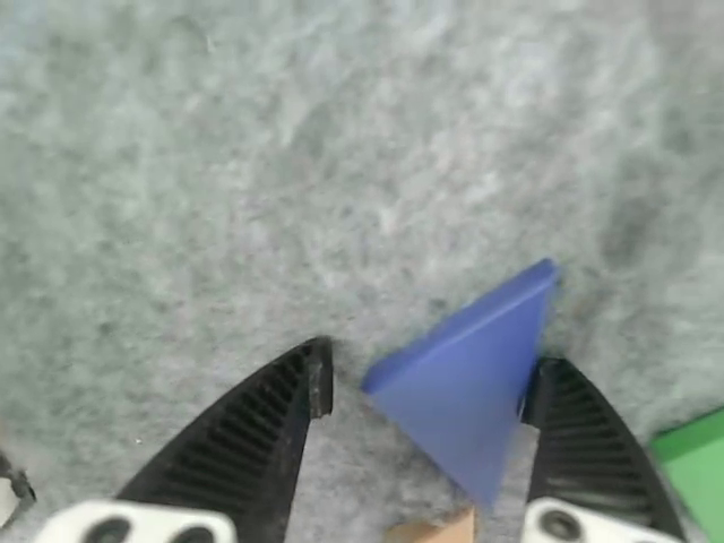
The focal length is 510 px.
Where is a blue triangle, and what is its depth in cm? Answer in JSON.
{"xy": [450, 389], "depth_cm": 12.1}
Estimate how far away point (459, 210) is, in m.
0.107
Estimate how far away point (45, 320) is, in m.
0.129
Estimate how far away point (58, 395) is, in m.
0.138
